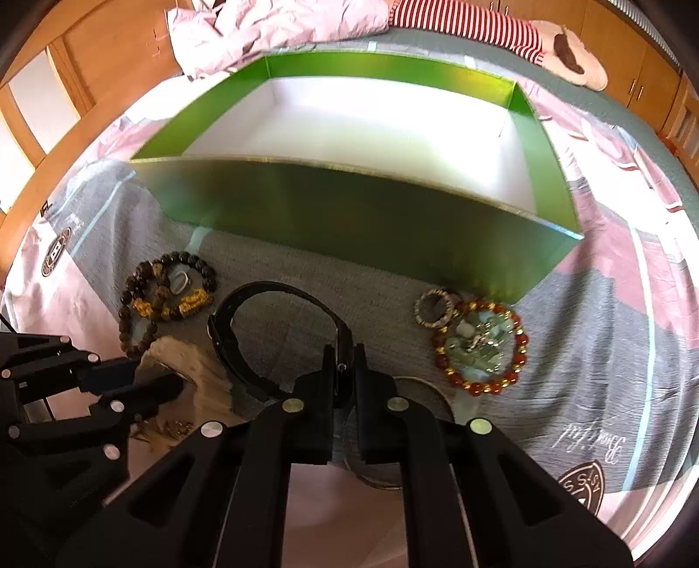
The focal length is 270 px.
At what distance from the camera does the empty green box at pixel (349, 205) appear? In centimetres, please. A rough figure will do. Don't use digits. Twelve centimetres
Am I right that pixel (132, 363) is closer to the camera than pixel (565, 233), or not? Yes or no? No
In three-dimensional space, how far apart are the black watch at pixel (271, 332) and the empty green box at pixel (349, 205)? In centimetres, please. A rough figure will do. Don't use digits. Eight centimetres
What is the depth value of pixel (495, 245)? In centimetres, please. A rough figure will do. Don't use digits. Eleven centimetres
